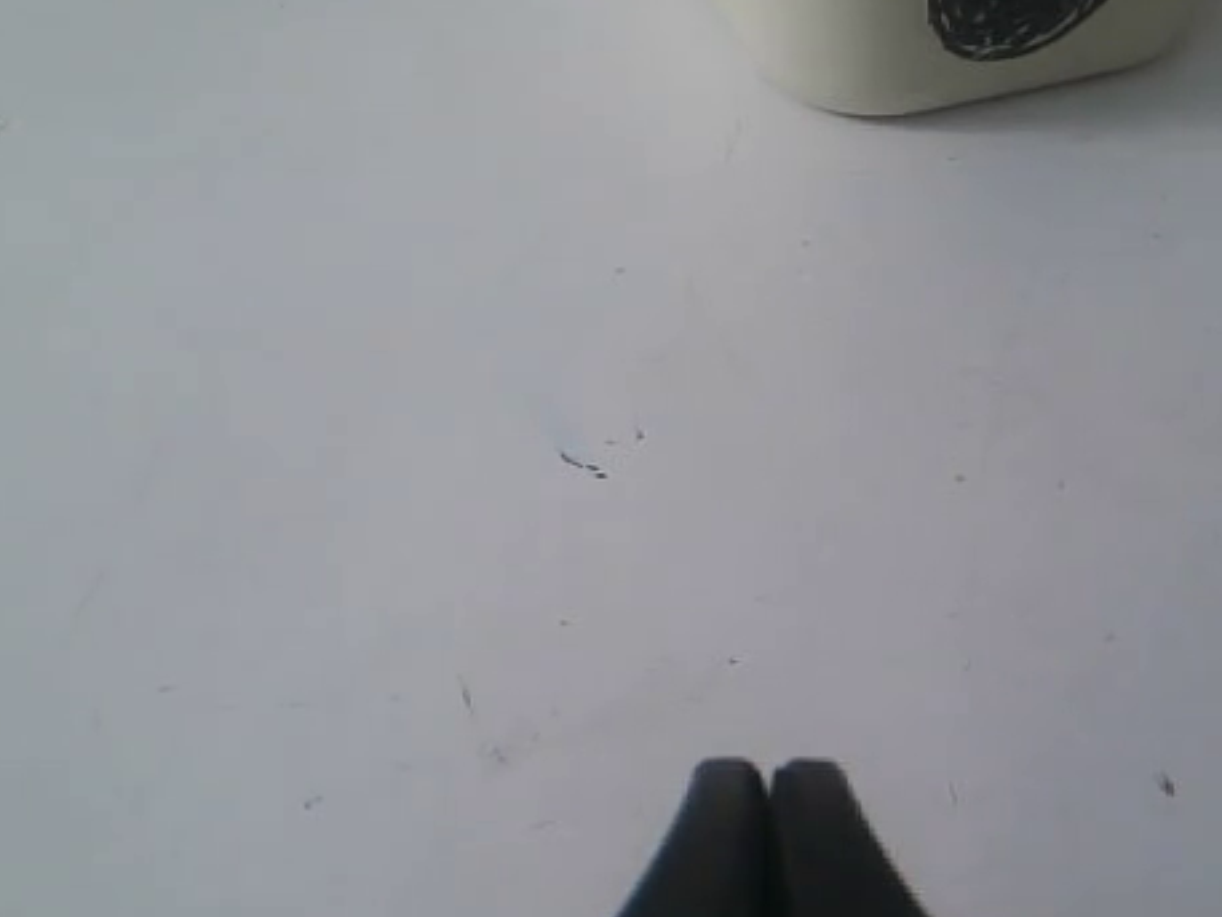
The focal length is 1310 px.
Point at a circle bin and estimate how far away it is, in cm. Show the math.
Location: (862, 30)
Edges: (731, 20), (1183, 20)
Size in pixels = 1183 - 731 = 452 px
True size ~ 14.3 cm
Distance from the camera = focal length * true size / size in pixels = 1310 * 14.3 / 452 = 41.4 cm
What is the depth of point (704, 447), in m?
0.313
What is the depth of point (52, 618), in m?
0.275
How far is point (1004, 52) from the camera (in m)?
0.396
